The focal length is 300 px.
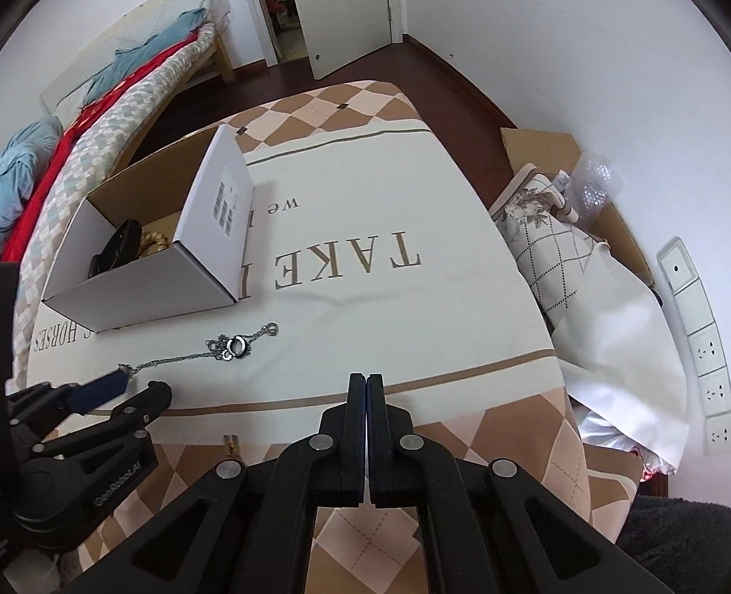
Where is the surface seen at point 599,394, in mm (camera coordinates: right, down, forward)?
(382, 156, 353)

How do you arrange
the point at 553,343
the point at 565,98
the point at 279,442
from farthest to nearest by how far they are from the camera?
the point at 565,98, the point at 553,343, the point at 279,442

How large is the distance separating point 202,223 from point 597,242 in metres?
0.678

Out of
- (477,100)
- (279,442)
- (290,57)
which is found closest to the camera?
(279,442)

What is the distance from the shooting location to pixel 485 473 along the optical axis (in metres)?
0.064

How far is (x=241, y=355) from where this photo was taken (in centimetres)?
17.1

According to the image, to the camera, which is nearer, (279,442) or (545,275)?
(279,442)

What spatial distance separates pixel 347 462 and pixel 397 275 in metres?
0.129

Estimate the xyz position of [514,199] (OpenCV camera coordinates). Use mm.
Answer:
(292, -194, 511)

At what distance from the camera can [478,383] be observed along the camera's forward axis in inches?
5.93

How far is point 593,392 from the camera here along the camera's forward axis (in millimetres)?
363

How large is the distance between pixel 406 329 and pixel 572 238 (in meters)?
0.496

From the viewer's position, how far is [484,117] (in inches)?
38.44

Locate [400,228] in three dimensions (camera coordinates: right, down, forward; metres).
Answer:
(0.024, -0.047, 0.200)

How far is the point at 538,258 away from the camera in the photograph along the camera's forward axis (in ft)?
1.511

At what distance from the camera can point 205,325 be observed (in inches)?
7.18

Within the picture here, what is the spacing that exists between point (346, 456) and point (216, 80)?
7.550 feet

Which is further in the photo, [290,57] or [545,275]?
[290,57]

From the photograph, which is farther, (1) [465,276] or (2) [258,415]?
(1) [465,276]

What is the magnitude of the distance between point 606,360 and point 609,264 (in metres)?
0.206

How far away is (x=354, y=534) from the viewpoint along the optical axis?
0.120m

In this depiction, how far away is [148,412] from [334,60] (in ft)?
5.694

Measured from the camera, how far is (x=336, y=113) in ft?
0.919
